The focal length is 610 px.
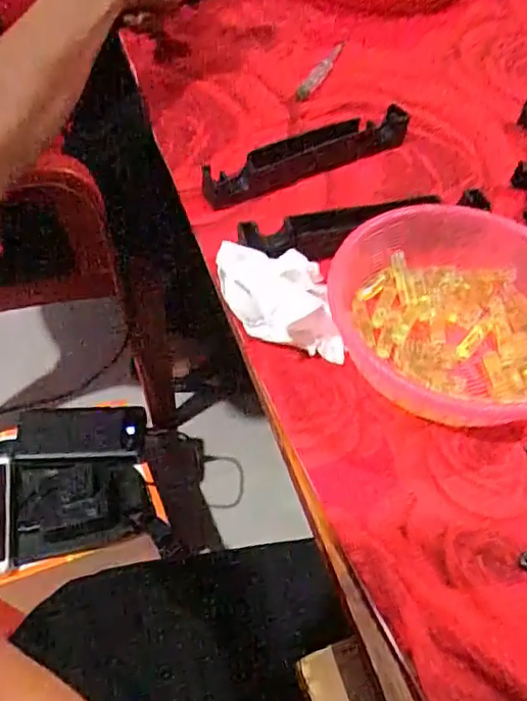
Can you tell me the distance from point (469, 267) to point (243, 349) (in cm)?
17.9

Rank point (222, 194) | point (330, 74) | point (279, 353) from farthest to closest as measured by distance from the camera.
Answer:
point (330, 74) > point (222, 194) > point (279, 353)

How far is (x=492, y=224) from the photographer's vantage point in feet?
1.44

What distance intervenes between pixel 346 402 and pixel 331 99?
1.151ft

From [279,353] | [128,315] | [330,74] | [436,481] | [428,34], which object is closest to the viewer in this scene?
[436,481]

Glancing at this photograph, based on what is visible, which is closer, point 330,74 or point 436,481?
point 436,481

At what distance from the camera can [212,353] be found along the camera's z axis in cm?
91.1

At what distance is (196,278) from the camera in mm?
797

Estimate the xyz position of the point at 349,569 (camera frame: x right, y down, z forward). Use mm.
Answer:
(47, 119, 335)

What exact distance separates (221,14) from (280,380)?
0.47m

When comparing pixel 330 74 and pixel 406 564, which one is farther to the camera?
pixel 330 74

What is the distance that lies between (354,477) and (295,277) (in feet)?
0.43

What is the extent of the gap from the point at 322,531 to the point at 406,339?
14.6 centimetres

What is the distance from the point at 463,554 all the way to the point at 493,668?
57 mm

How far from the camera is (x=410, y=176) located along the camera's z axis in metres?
0.55

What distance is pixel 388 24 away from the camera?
0.71 metres

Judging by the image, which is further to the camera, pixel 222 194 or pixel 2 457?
pixel 2 457

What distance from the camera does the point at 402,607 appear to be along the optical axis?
322mm

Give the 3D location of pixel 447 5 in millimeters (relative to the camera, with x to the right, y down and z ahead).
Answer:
(215, -403, 725)

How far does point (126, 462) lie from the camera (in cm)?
72.8

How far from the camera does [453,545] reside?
13.61 inches

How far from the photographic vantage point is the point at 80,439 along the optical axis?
0.74 m

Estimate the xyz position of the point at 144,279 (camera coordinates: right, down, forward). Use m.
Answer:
(-0.152, -0.091, 0.779)
